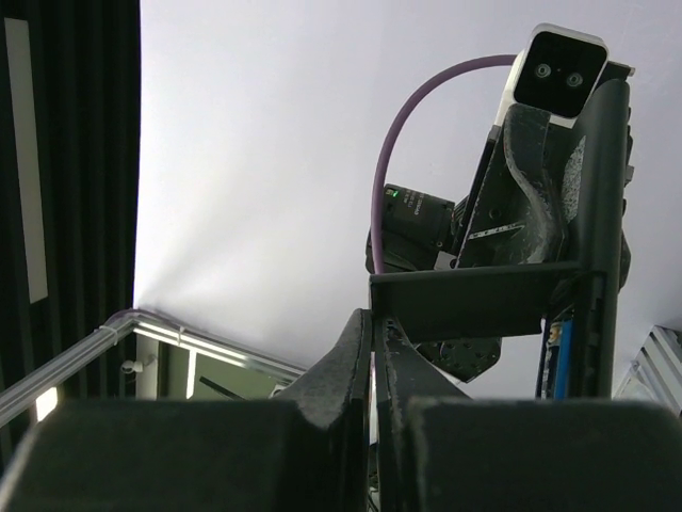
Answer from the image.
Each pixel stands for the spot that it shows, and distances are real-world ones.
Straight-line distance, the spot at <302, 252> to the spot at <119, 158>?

Approximately 1.962 m.

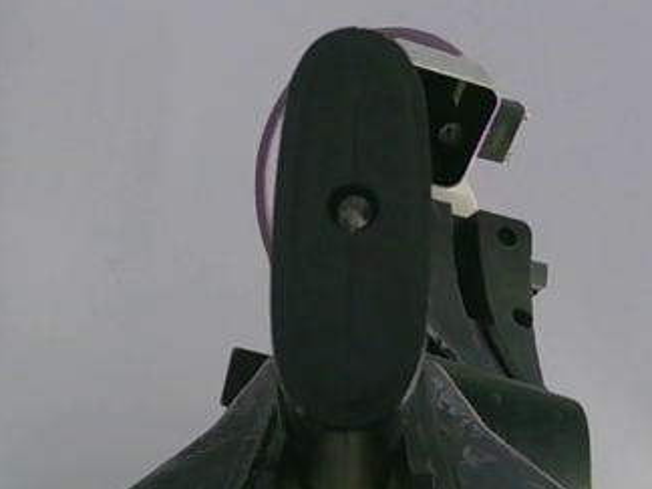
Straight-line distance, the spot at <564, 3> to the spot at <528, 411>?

Approximately 0.656 m.

